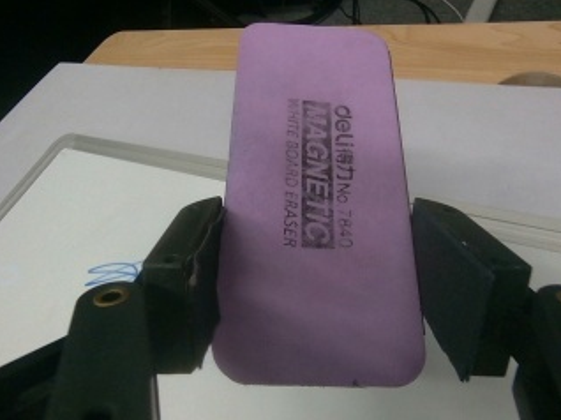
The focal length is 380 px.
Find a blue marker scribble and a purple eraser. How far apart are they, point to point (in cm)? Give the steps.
Blue marker scribble: pixel (113, 272), depth ≈ 25.9 cm
Purple eraser: pixel (318, 327), depth ≈ 8.6 cm
Gap across the image ≈ 12.1 cm
Depth gap = 25.9 − 8.6 = 17.3 cm
Total distance = √(gap across the image² + depth gap²) = √(12.1² + 17.3²) = 21.1 cm
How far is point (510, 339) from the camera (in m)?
0.070
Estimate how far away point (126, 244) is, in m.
0.270
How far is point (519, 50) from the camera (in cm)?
29.4
